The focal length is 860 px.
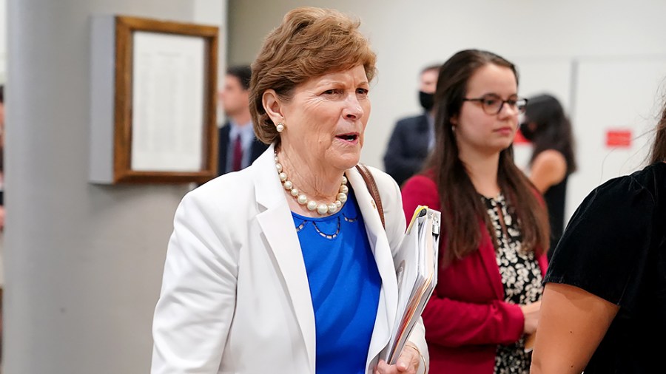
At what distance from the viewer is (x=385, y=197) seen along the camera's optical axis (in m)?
2.14

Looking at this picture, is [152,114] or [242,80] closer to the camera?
[152,114]

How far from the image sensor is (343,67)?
6.26 ft

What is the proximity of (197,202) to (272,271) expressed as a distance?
0.22 meters

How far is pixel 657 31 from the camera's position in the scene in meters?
6.96

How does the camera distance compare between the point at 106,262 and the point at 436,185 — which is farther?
the point at 106,262

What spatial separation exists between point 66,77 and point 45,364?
3.68 feet

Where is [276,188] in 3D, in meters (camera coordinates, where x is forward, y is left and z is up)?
(1.91, 0.13, 0.00)

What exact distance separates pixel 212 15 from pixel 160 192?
13.8 ft

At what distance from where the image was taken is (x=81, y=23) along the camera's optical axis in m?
3.34

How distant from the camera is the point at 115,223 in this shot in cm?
344

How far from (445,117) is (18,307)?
1.83 m

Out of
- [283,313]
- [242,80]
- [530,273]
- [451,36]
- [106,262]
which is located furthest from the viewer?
[451,36]

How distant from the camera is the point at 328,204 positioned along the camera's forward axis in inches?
78.5

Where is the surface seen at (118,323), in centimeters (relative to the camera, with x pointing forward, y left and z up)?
(347, 87, -55)

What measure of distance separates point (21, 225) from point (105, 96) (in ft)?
1.97

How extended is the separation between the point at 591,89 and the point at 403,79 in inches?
68.5

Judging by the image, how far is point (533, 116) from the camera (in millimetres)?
5582

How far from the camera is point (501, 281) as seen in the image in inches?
103

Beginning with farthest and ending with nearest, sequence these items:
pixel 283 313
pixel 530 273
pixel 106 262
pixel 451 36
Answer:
pixel 451 36
pixel 106 262
pixel 530 273
pixel 283 313

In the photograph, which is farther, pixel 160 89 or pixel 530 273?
pixel 160 89

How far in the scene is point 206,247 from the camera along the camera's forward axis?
1.79 m

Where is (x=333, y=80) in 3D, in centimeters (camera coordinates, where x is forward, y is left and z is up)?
(189, 0, 23)
